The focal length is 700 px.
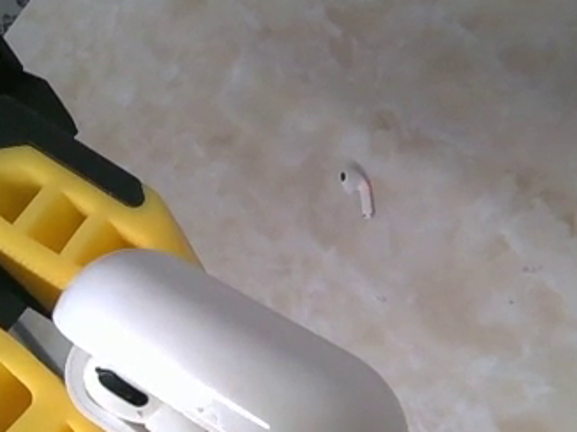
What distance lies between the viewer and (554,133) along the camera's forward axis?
14.90 inches

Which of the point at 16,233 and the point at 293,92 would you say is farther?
the point at 293,92

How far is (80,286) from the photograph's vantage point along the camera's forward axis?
0.106m

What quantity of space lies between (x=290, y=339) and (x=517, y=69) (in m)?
0.345

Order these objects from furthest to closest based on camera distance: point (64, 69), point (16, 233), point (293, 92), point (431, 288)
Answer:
1. point (64, 69)
2. point (293, 92)
3. point (431, 288)
4. point (16, 233)

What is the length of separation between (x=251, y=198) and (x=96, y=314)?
0.355 m

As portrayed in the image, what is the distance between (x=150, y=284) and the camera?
0.340ft

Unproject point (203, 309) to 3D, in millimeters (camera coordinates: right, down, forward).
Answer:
(-12, 14, 101)

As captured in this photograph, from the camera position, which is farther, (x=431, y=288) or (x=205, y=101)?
(x=205, y=101)

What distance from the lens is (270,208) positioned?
448 mm

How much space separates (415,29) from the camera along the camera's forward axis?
0.441 meters

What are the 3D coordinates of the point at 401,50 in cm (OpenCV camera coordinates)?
(7.2, -10.5, 44.1)

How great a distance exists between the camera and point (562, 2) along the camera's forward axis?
0.401m

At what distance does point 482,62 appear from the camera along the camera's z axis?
412mm

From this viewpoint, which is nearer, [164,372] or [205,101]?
[164,372]

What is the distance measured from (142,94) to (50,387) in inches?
17.11

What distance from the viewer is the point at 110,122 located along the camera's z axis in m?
0.538

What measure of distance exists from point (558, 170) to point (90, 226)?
30.2cm

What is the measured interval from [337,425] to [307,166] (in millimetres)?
359

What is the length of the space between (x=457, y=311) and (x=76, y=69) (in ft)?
1.221

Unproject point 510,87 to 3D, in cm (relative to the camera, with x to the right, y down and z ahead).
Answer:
(12.9, -7.5, 39.9)

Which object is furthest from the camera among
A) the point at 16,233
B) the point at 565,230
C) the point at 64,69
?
the point at 64,69

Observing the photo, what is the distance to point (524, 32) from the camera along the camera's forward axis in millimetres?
406
